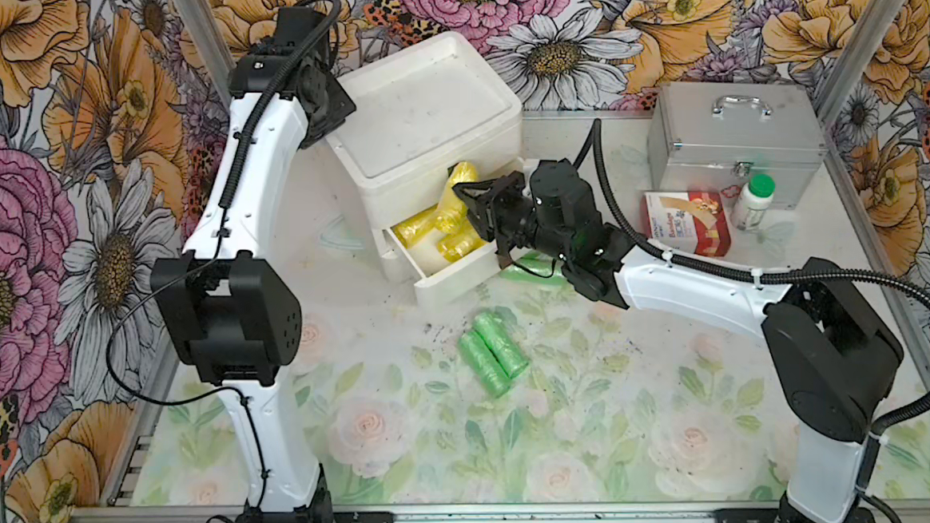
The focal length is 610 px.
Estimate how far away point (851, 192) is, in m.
1.182
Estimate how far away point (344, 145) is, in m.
0.851
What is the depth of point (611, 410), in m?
0.866
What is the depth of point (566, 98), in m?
1.259
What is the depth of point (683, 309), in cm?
60.3
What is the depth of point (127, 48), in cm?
90.1
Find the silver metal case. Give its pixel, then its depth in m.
(699, 145), 1.002 m
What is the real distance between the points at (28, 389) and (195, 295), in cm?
36.5
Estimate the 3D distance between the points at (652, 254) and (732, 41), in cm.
68.0
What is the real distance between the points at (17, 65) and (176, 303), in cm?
41.6
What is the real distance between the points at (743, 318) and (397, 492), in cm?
52.8
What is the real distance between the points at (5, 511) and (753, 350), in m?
0.975
